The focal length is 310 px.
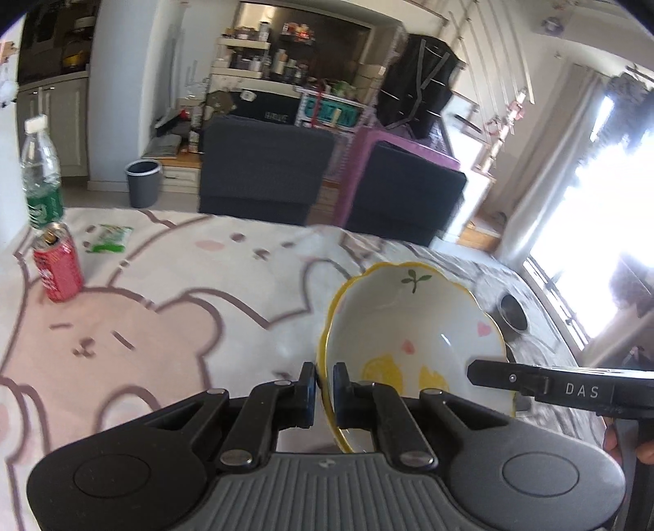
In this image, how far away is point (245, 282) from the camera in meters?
0.436

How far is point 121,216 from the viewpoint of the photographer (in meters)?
0.453

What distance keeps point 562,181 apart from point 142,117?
3420mm

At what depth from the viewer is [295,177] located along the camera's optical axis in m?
0.885

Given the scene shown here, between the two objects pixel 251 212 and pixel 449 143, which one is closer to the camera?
pixel 251 212

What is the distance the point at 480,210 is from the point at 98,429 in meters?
3.276

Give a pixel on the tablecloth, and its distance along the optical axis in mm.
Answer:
[163, 326], 341 mm

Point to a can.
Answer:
(57, 267)

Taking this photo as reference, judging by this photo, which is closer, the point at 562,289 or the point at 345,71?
the point at 345,71

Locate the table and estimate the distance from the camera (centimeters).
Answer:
(184, 326), 35.1 centimeters

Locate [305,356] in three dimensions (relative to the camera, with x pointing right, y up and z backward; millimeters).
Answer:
(-25, -72, -374)

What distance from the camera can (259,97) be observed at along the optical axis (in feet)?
5.214

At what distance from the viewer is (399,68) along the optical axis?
55.96 inches

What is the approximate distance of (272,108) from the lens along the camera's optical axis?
5.410 ft

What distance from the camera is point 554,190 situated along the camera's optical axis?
6.821 feet

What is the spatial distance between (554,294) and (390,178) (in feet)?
7.749

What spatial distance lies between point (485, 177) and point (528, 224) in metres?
0.710

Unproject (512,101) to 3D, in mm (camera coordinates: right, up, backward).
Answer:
(1399, 1481, -1608)

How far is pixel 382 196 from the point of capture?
1.044 meters

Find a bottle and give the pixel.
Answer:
(41, 175)
